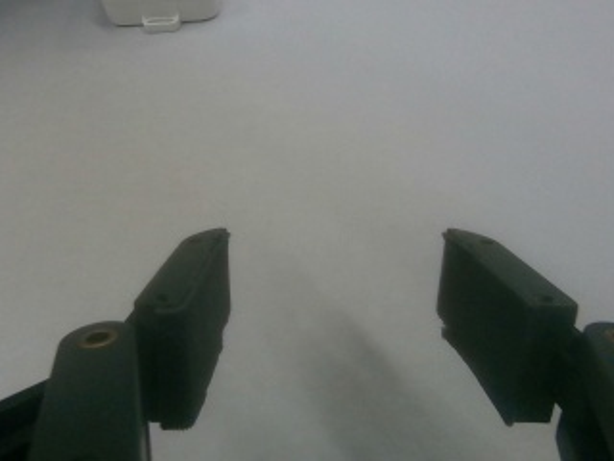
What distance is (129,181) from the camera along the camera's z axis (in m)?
0.182

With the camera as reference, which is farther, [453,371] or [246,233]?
[246,233]

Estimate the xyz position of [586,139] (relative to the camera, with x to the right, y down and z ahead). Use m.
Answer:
(0.134, -0.044, 0.201)

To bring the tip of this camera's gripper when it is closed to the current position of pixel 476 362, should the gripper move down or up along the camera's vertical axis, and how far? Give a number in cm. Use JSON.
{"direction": "down", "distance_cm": 2.0}

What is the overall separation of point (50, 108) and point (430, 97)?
197mm

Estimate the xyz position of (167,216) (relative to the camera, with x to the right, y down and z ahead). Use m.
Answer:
(-0.057, -0.006, 0.171)

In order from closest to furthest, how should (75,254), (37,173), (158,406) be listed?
(158,406), (75,254), (37,173)

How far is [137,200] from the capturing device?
0.175 m

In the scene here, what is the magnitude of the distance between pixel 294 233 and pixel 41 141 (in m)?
0.134

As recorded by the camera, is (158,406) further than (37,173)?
No

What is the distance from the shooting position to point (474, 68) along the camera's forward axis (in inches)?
9.23

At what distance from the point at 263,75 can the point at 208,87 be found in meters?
0.031

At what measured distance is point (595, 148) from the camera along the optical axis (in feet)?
0.649

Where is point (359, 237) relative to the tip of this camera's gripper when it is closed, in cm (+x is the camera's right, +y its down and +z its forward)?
(1.4, -0.4, 5.4)

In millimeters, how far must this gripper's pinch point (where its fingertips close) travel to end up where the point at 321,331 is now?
41

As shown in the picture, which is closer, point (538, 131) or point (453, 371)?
point (453, 371)

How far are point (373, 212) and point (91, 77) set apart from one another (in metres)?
0.173

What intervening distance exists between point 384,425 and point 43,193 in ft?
0.541

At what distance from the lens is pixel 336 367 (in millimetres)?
136

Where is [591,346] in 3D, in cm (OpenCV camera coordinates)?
(4.4, 1.8, 6.5)

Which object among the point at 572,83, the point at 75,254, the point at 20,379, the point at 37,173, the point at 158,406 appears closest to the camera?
the point at 158,406

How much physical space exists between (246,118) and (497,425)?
0.166 meters

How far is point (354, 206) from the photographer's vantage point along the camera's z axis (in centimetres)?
17.5

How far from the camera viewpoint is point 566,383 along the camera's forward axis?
69mm

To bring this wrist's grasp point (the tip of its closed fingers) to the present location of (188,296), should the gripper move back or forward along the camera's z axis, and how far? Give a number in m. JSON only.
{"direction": "back", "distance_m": 0.041}

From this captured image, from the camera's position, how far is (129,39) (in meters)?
0.250

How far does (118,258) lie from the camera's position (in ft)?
0.520
